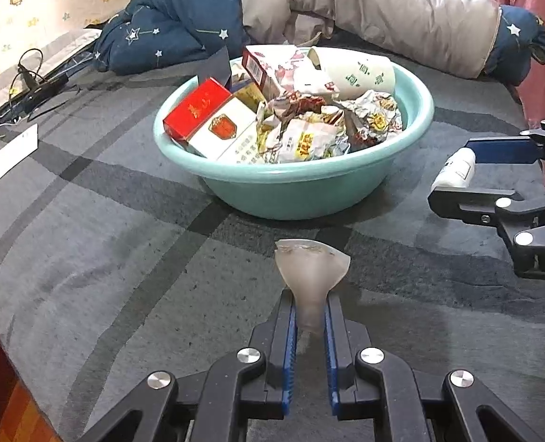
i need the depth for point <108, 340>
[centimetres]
19.7 centimetres
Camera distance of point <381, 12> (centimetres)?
45.5 centimetres
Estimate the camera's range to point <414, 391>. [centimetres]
5.7 centimetres
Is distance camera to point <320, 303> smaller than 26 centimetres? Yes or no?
yes
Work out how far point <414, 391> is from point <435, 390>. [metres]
0.010 metres
